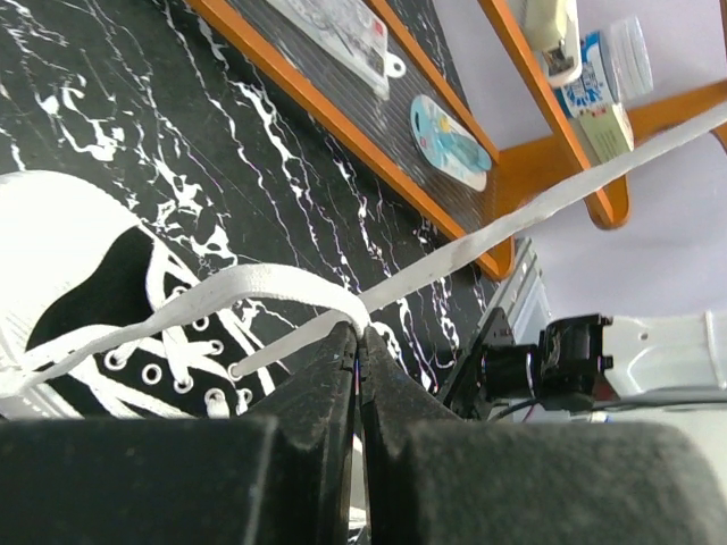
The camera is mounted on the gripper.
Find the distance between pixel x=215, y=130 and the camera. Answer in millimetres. About 322 millimetres.
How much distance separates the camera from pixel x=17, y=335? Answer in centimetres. About 18.2 centimetres.
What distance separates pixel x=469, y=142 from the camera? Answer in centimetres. Close to 55.9 centimetres.
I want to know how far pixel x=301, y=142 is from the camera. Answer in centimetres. It's 38.7 centimetres away.
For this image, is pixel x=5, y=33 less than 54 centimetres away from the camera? yes
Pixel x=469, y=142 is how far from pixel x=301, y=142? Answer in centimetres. roughly 24.5 centimetres
